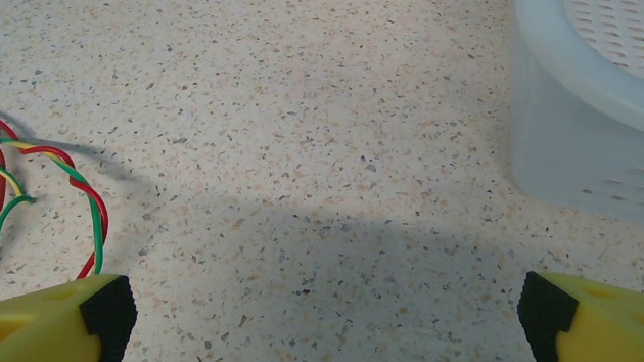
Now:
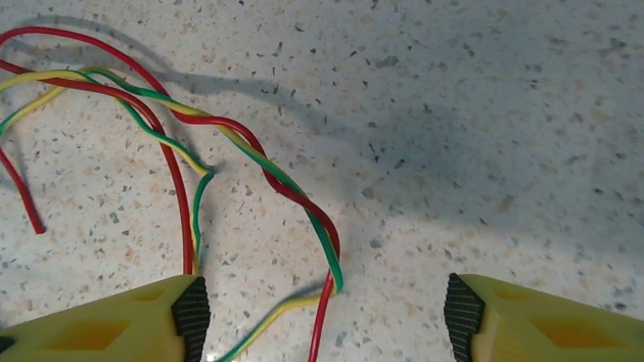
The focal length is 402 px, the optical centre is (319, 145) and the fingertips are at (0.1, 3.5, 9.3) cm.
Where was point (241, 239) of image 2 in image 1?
[34, 252]
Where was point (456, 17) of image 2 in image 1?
[225, 121]
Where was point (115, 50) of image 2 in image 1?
out of view
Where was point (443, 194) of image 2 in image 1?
[198, 218]
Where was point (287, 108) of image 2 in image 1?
[107, 163]
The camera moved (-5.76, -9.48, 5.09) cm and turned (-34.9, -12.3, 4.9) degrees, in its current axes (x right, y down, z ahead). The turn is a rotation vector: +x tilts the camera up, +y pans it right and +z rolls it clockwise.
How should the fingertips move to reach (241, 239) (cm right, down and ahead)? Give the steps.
Same point in image 1: (34, 252)
Lens distortion: small
Corrected for the turn = (34, 252) rotated by (34.9, 12.3, -4.9) degrees = (145, 19)
Shift in y = 19 - 239 = -220 px
Pixels from centre = 19 - 145 = -126 px
Depth = (focal length × move down - pixels from centre × move ahead) / shift = (402 × (-9.48) - (-126) × 5.09) / (-220) = (-3810.96 - (-641.34)) / (-220) = -3169.62 / (-220) = 14.4 cm
Right of the camera = (x - centre x) × depth / focal length = (241 - 319) × 14.4 / 402 = -2.8 cm
Down from the camera = (y - centre y) × depth / focal length = (239 - 145) × 14.4 / 402 = 3.4 cm
From the fingertips = (right, down, depth) - fingertips = (-2.8, 3.4, 14.4) - (0.1, 3.5, 9.3) = (-2.9, -0.1, 5.1) cm
Between the fingers? no
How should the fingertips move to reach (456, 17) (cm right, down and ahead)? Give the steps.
Same point in image 1: (225, 121)
Lens distortion: small
Corrected for the turn = (225, 121) rotated by (34.9, 12.3, -4.9) degrees = (289, -160)
Shift in y = -160 - 17 = -177 px
Pixels from centre = -160 - 145 = -305 px
Depth = (focal length × move down - pixels from centre × move ahead) / shift = (402 × (-9.48) - (-305) × 5.09) / (-177) = (-3810.96 - (-1552.45)) / (-177) = -2258.51 / (-177) = 12.8 cm
Right of the camera = (x - centre x) × depth / focal length = (456 - 319) × 12.8 / 402 = 4.4 cm
Down from the camera = (y - centre y) × depth / focal length = (17 - 145) × 12.8 / 402 = -4.1 cm
From the fingertips = (right, down, depth) - fingertips = (4.4, -4.1, 12.8) - (0.1, 3.5, 9.3) = (4.3, -7.6, 3.5) cm
Between the fingers? no
